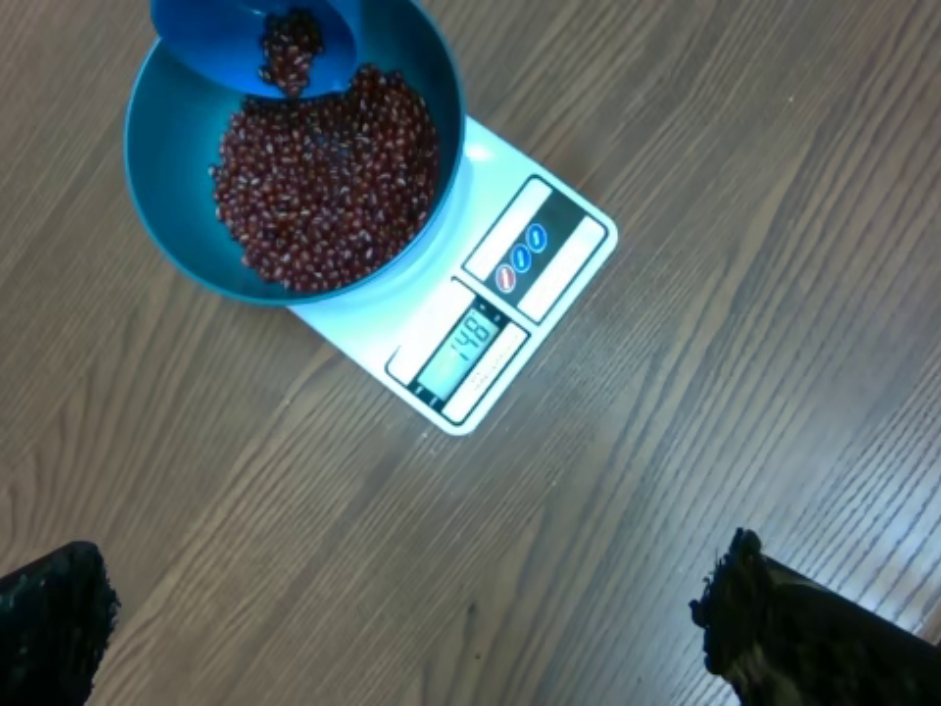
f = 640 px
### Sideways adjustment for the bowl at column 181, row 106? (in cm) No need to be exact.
13 centimetres left

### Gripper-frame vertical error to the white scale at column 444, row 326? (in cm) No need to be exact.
7 centimetres down

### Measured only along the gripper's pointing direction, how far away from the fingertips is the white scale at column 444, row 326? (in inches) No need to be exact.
10 inches

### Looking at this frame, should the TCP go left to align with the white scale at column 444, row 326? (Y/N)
N

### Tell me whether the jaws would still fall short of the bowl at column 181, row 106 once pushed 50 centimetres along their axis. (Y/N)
N

